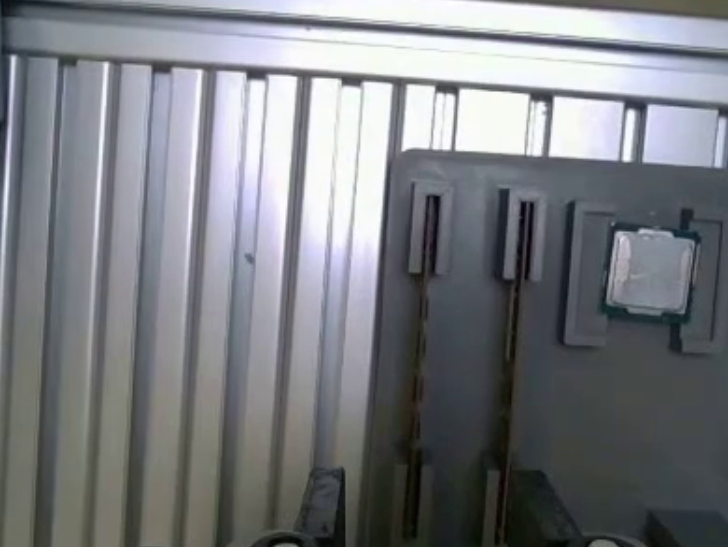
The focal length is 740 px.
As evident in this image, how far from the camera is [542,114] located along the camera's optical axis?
30.5 centimetres

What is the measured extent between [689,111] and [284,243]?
17.7cm

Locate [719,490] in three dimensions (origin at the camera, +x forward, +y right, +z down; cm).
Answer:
(30.4, 14.8, 9.0)

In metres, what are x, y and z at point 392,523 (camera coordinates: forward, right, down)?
(0.290, 0.011, 0.098)

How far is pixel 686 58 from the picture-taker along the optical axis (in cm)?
30.2

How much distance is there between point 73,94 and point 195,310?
10.5 centimetres

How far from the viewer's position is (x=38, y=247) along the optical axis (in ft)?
1.020

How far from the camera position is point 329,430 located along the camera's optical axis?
31.5 cm

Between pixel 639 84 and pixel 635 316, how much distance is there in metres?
0.095

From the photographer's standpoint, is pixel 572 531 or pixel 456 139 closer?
pixel 572 531

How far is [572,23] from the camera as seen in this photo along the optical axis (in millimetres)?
300

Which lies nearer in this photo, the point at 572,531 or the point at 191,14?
the point at 572,531

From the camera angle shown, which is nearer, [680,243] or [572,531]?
[572,531]

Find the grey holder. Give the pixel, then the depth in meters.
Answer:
[616, 426], 0.304 meters

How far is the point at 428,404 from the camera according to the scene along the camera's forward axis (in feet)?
1.004

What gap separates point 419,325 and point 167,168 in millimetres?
124

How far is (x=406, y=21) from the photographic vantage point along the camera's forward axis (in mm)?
301

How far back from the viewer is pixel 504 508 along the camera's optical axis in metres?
0.292
